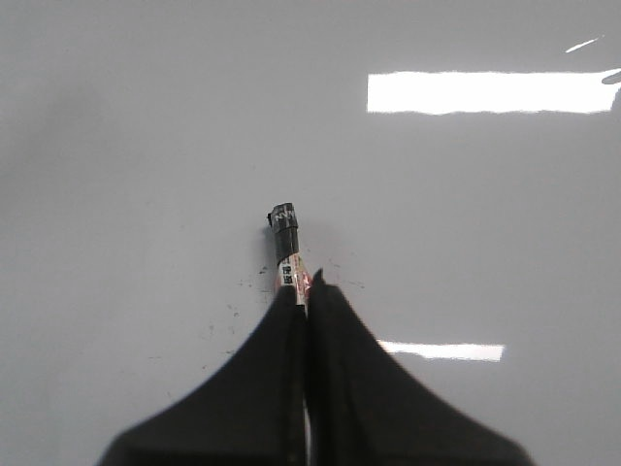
Question: Which is nearer to the camera, would you say: the point at (326,415) or the point at (581,416)? Answer in a sentence.
Answer: The nearer to the camera, of the point at (326,415) and the point at (581,416), is the point at (326,415).

Question: depth of the whiteboard at (147,146)
Roughly is fine. Answer in a sentence.
Answer: In this image, the depth of the whiteboard at (147,146) is roughly 405 millimetres.

Question: If I'm looking through this camera, how far away is the marker at (286,238)? Roughly is fine. Answer in a sentence.
Answer: The camera is separated from the marker at (286,238) by 359 millimetres.

Question: What is the distance between the camera and the point at (521,373)? Roughly is fine. Answer in a sentence.
Answer: The depth of the point at (521,373) is 351 millimetres.

Question: I need to know: is the point at (582,310) over 220 millimetres from the camera?
Answer: Yes

Question: Compute the depth of the point at (497,91) in camera coordinates. Roughly is fine. Answer in a sentence.
Answer: The z-distance from the camera to the point at (497,91) is 420 millimetres.

